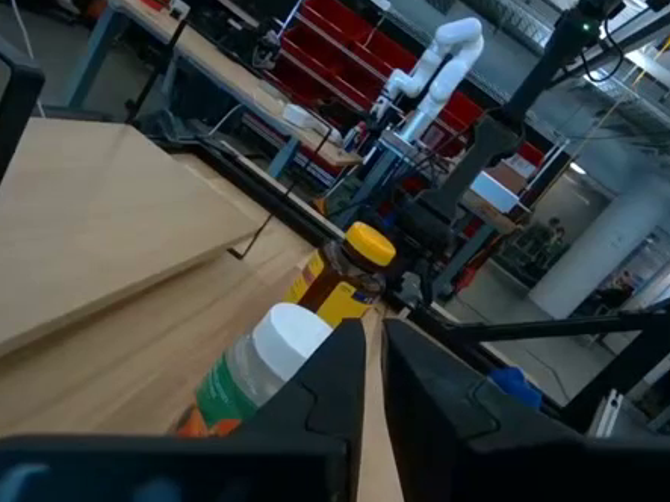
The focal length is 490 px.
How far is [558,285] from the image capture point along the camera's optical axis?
193.17 inches

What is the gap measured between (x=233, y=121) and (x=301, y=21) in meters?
0.80

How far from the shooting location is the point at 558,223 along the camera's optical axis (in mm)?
4825

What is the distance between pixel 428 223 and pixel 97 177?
46.3cm

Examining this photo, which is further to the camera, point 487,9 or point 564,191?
point 564,191

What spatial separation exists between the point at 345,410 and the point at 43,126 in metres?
0.46

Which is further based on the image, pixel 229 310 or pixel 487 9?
pixel 487 9

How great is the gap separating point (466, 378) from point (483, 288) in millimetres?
4782

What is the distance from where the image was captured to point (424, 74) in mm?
2488

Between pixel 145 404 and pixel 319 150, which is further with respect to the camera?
pixel 319 150

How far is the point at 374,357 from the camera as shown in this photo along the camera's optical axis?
0.57m

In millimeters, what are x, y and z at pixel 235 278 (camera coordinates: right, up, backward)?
(-106, -30, -521)

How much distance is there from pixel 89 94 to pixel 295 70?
1.40m

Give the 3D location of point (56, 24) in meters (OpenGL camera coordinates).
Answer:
(-2.368, 1.922, -4.151)

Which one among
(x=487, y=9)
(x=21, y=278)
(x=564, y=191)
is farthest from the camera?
(x=564, y=191)

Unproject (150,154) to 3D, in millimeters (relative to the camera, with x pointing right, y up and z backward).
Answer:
(-198, 103, -525)

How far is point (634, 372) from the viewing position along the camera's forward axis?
72.6 cm

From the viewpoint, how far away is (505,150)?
84.3 centimetres

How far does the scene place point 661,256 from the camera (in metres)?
4.73

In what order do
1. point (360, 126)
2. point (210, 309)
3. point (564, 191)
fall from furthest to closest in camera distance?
point (564, 191), point (360, 126), point (210, 309)

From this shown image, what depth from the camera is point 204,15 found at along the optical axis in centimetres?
310.7

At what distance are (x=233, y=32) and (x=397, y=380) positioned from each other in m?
3.38

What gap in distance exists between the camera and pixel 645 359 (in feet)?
2.35
